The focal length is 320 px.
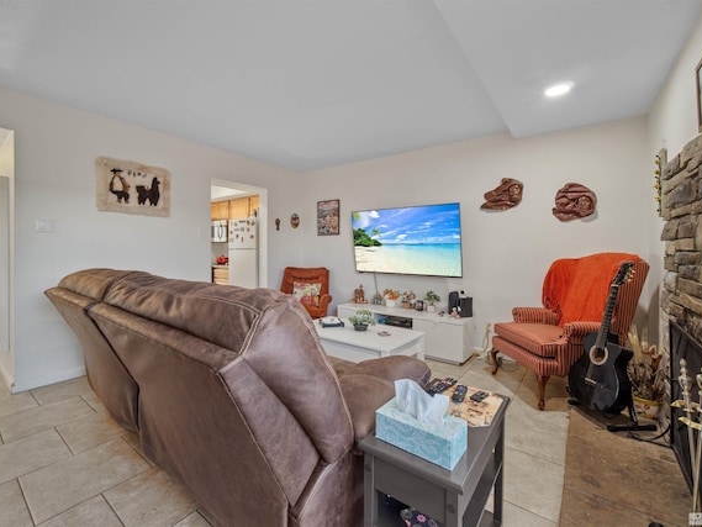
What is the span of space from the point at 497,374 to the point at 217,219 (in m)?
5.53

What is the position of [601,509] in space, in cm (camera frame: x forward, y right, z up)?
(137, 105, -103)

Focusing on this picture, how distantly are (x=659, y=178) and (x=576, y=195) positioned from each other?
0.77 meters

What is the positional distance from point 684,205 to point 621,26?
0.95 m

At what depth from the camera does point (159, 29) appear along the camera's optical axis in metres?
1.77

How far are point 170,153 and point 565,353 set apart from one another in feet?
13.2

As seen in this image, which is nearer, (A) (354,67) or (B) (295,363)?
(B) (295,363)

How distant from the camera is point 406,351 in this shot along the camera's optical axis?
269 cm

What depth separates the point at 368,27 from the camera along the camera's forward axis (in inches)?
69.6

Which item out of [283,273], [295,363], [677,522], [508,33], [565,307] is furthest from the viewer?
[283,273]

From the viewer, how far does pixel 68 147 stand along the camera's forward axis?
2.71m

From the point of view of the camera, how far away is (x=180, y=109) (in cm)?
277

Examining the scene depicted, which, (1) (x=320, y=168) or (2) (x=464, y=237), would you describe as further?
(1) (x=320, y=168)

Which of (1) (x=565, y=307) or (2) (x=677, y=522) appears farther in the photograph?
(1) (x=565, y=307)

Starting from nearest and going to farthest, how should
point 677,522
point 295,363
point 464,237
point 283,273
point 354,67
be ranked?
1. point 295,363
2. point 677,522
3. point 354,67
4. point 464,237
5. point 283,273

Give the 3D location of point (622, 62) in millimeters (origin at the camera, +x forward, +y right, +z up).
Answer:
(1943, 1612, 1197)

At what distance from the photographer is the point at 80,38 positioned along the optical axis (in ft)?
6.07

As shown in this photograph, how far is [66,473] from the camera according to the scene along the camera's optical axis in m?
1.60

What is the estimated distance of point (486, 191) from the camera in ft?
11.4

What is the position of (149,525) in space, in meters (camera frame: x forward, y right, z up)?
(1.31, -0.84, -1.08)

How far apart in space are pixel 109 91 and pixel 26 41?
0.60 m

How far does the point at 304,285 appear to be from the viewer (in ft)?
14.7

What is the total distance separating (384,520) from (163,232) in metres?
3.30
